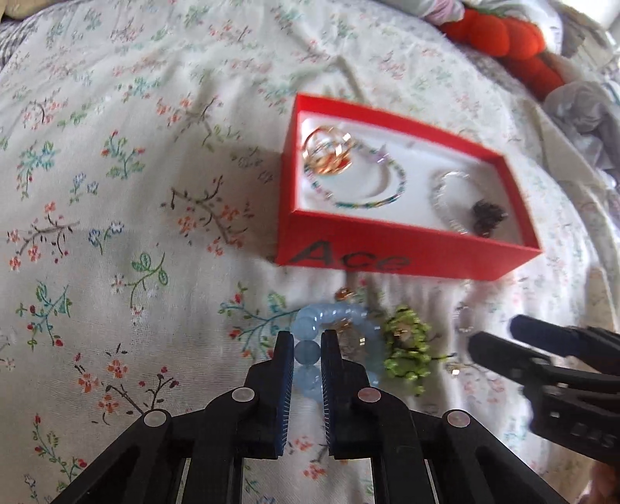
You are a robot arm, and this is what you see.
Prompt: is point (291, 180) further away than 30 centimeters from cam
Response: no

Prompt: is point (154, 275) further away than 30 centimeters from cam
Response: no

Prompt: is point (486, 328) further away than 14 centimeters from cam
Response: yes

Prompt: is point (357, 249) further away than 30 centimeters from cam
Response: no

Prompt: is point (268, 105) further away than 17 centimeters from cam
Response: yes

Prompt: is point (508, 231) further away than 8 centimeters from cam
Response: yes

